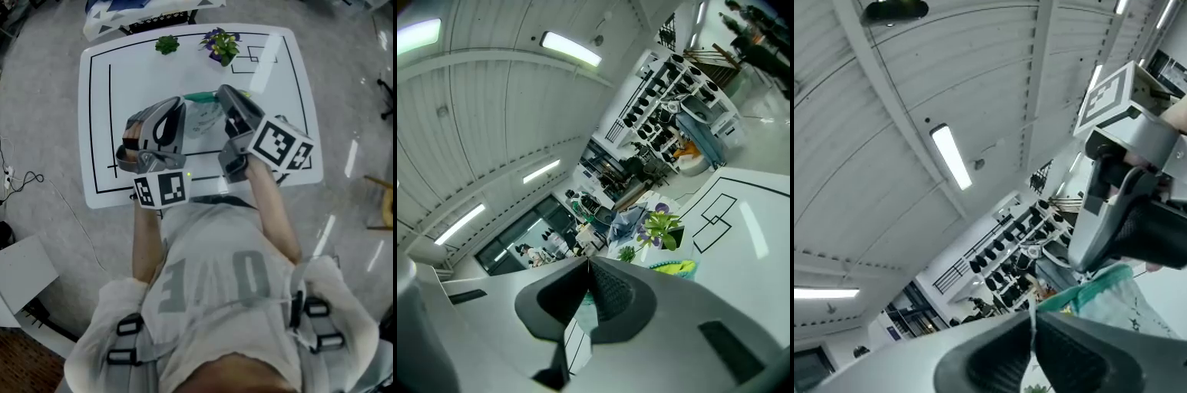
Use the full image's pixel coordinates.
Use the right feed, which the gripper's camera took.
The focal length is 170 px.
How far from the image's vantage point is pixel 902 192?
7.443 feet

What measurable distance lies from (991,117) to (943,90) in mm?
896

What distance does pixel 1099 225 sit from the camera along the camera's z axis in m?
0.111

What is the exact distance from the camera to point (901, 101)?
1.528 meters

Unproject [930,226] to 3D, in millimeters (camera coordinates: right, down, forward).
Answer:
(-1162, 556, 3272)

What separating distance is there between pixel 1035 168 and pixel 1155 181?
170.80 inches

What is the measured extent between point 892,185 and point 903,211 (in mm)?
546

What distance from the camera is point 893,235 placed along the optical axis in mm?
2622

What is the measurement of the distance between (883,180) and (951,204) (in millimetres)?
1479

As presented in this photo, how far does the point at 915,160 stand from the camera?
212.0 cm

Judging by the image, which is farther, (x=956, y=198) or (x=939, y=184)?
(x=956, y=198)

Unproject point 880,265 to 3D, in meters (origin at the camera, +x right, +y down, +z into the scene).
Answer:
(-2.078, 1.166, 2.801)

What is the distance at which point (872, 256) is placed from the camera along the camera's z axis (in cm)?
250.6

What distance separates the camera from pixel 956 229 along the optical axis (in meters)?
3.755

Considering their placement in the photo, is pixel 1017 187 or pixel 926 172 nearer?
pixel 926 172

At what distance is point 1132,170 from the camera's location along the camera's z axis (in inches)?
3.82

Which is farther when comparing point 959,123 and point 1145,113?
point 959,123
